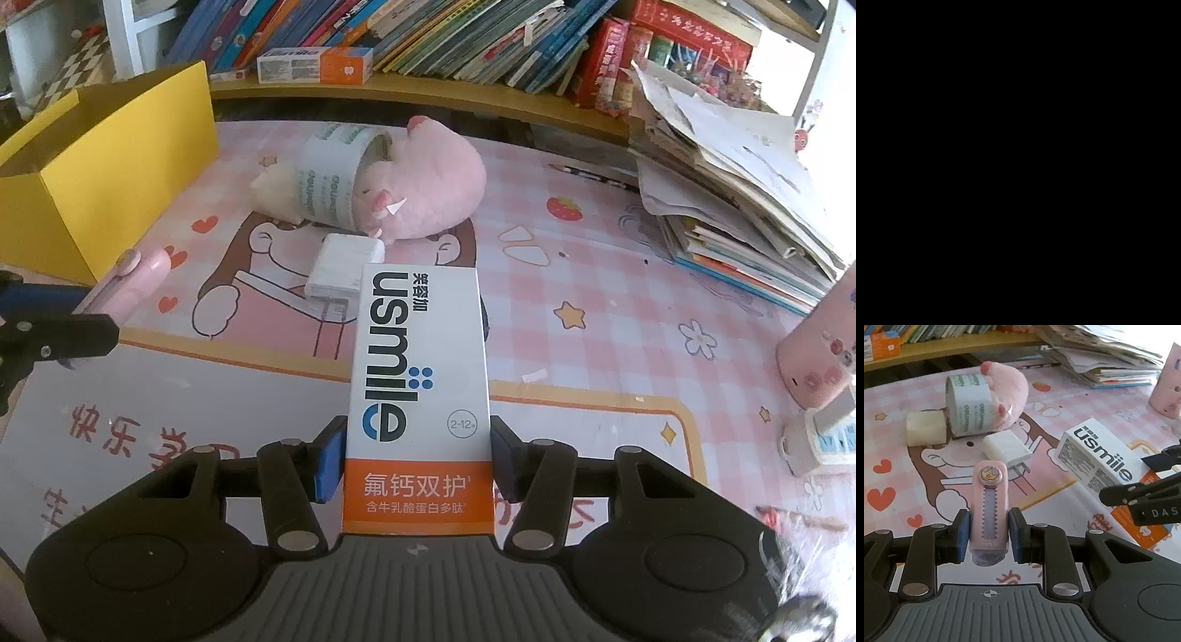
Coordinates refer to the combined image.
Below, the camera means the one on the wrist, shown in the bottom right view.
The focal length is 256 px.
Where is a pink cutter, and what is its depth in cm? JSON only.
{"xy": [990, 501], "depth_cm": 13.4}
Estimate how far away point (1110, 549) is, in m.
0.08
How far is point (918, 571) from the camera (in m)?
0.07
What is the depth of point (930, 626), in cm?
4.6
